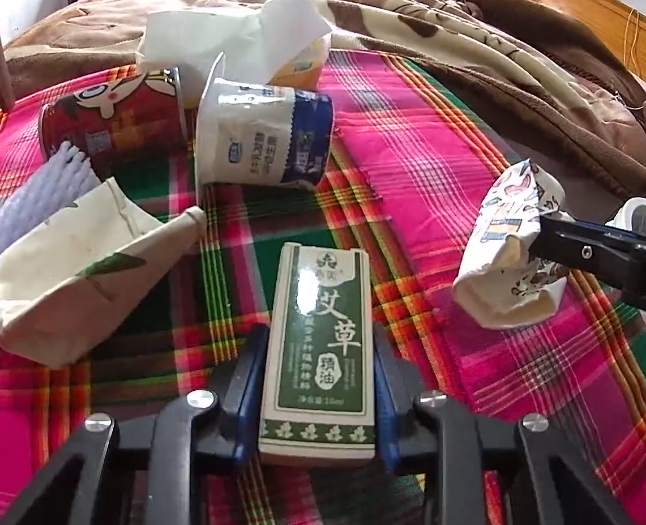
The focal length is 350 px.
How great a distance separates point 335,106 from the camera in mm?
236

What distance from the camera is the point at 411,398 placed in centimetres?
8.2

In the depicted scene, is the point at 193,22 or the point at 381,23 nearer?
the point at 193,22

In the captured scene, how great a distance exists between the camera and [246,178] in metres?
0.153

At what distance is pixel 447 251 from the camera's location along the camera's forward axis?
166mm

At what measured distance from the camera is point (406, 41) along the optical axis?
1.759 feet

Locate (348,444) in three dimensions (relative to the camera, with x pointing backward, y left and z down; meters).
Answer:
(-0.082, -0.007, 0.047)

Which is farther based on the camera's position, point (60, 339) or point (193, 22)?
point (193, 22)

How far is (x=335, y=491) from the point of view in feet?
0.323

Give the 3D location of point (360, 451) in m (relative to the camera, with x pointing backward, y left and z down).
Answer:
(-0.081, -0.010, 0.049)

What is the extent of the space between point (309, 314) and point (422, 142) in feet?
0.552

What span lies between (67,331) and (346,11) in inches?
28.60

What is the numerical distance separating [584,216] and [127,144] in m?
0.774

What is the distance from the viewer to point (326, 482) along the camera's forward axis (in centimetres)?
10.0

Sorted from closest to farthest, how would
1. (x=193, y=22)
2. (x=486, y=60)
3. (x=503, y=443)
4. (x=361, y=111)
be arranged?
1. (x=503, y=443)
2. (x=193, y=22)
3. (x=361, y=111)
4. (x=486, y=60)

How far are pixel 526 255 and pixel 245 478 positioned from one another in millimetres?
131

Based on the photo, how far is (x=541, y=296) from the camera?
117 millimetres

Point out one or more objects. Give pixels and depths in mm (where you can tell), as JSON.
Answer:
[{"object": "red can", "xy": [116, 120], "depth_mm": 145}, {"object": "beige paper bag", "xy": [76, 273]}, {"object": "white yogurt cup", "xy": [263, 137], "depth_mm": 140}]
